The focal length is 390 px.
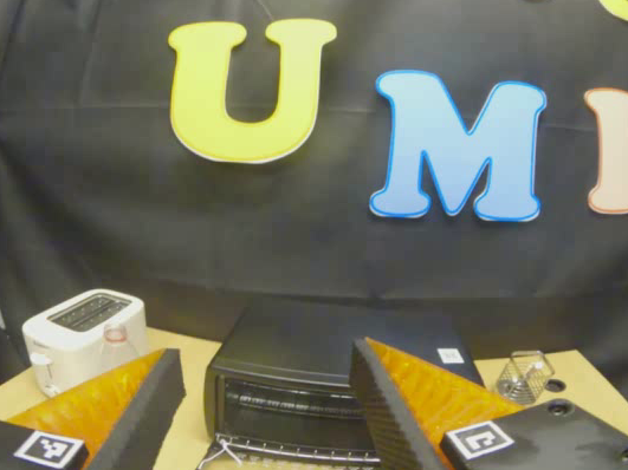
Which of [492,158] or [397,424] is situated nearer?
[397,424]

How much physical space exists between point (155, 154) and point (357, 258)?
482 mm

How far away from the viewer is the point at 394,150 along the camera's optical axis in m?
0.703

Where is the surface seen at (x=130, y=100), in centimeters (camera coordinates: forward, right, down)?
(69.1, -38.9, -32.1)

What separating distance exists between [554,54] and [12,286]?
1.504m

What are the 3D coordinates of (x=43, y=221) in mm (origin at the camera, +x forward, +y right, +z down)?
(770, -670, -16)

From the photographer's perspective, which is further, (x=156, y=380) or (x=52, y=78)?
(x=52, y=78)

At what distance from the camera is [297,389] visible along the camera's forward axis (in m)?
0.429

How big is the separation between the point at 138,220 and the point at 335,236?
42.2 centimetres

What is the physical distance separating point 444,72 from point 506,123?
0.574 ft

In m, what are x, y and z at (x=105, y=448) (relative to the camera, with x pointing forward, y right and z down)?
(0.073, -0.049, 0.067)

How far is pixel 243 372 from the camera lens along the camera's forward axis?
17.09 inches

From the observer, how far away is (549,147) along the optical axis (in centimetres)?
67.7

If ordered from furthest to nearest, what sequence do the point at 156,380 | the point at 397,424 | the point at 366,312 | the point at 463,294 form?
the point at 463,294
the point at 366,312
the point at 156,380
the point at 397,424

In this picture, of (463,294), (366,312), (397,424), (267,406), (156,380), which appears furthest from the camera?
(463,294)

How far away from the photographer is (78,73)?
67.6cm

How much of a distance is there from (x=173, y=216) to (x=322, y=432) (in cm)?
55.6

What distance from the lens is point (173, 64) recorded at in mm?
674

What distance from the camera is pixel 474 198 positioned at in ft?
2.358

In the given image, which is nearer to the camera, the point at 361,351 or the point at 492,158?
the point at 361,351

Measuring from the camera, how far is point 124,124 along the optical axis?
70.2cm

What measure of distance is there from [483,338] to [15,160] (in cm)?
123.8

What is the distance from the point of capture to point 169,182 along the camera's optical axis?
730 millimetres
